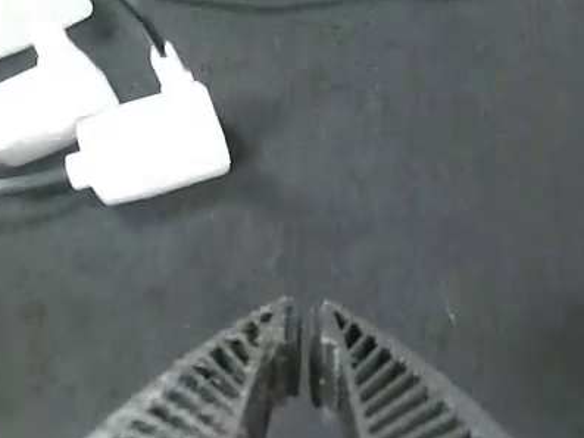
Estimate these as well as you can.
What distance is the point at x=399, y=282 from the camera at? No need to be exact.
Maybe 9 inches.
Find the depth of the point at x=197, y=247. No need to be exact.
Approximately 9 inches.
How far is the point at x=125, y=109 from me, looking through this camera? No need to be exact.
Approximately 9 inches.
